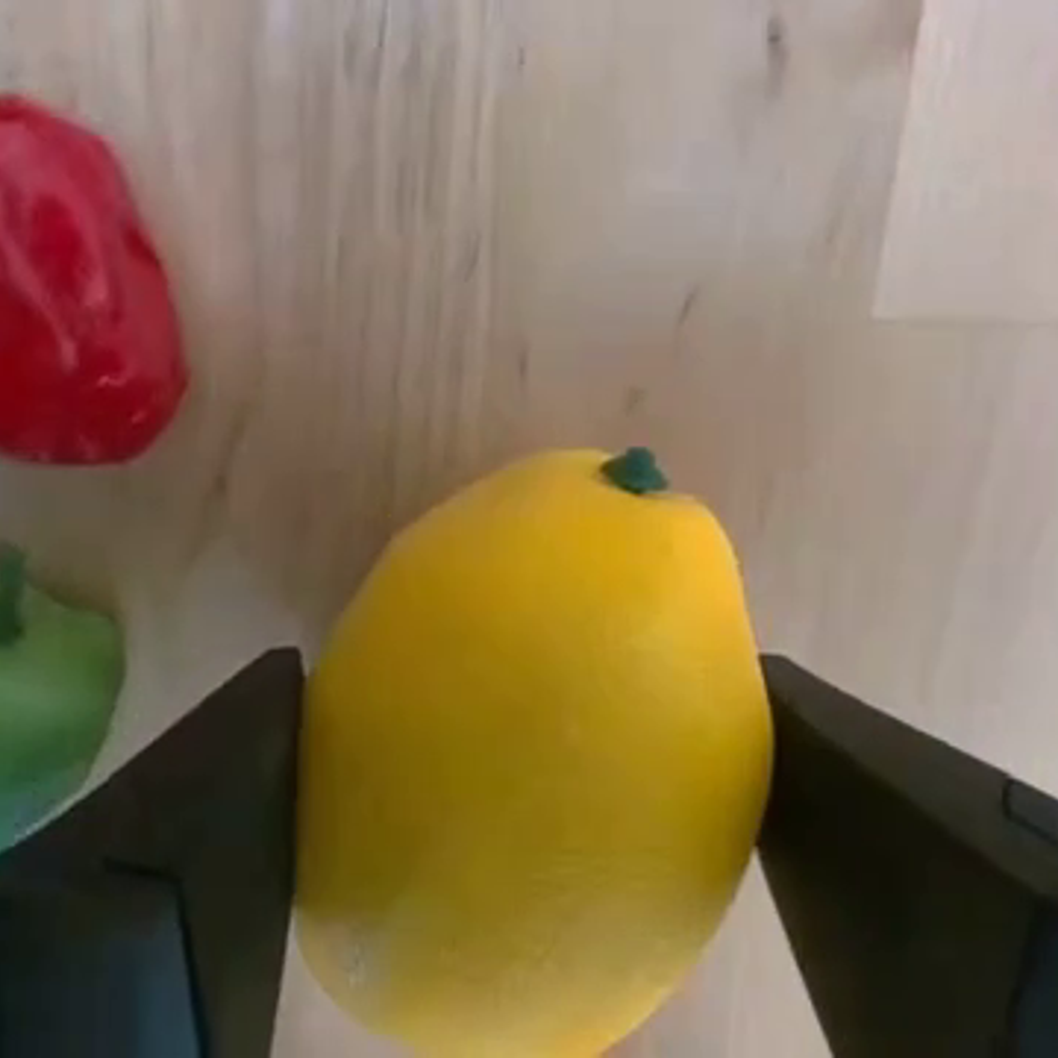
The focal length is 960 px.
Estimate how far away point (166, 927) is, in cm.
5.6
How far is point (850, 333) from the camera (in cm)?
11.7
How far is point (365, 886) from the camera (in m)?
0.082
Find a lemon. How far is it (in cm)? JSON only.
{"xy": [539, 721], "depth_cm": 7.7}
